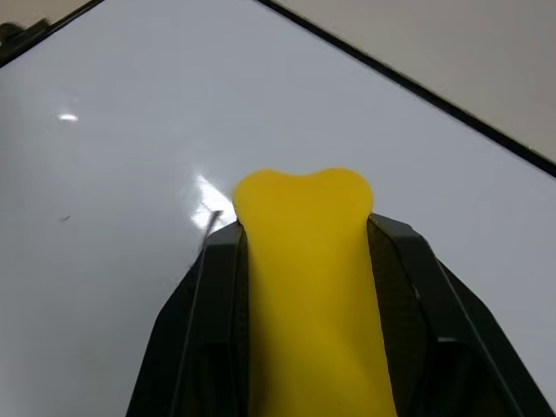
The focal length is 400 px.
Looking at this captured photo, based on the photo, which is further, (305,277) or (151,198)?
(151,198)

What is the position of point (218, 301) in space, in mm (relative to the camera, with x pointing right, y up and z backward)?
(-10, -16, -67)

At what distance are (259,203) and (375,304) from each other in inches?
1.44

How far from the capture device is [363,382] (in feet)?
0.270

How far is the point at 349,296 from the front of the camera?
0.091 meters

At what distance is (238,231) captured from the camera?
9.5 cm

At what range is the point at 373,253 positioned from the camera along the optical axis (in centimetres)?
9.5

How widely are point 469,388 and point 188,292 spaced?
49mm

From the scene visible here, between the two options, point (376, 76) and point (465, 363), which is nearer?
point (465, 363)

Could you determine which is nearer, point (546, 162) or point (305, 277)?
point (305, 277)

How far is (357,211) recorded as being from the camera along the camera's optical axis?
0.336ft

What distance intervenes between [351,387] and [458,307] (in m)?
0.029

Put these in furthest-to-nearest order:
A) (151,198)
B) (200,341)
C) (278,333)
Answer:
(151,198), (278,333), (200,341)

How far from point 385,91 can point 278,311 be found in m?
0.095

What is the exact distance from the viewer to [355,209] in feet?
0.336

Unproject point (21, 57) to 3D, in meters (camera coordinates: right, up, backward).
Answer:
(-0.107, 0.063, -0.158)

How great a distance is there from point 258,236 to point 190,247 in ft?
0.108

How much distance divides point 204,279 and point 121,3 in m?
0.150

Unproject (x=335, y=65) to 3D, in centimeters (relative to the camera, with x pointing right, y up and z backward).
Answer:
(2.2, 5.5, -15.1)

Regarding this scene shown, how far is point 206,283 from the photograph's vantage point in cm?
7.1

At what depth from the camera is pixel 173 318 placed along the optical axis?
6.7 cm

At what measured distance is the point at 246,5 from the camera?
0.541 ft

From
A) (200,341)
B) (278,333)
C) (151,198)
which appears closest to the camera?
(200,341)
